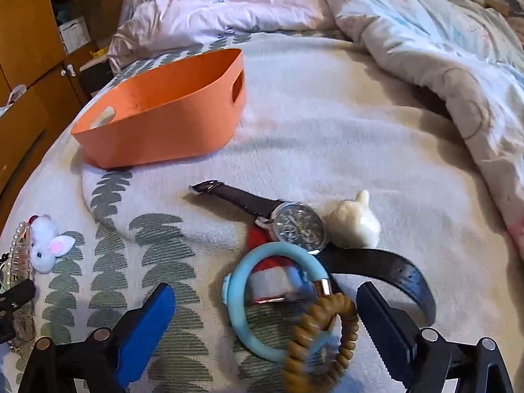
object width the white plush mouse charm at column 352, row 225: 2.9 cm
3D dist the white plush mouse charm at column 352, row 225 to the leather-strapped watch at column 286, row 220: 3.9 cm
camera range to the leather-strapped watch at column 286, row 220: 14.3 cm
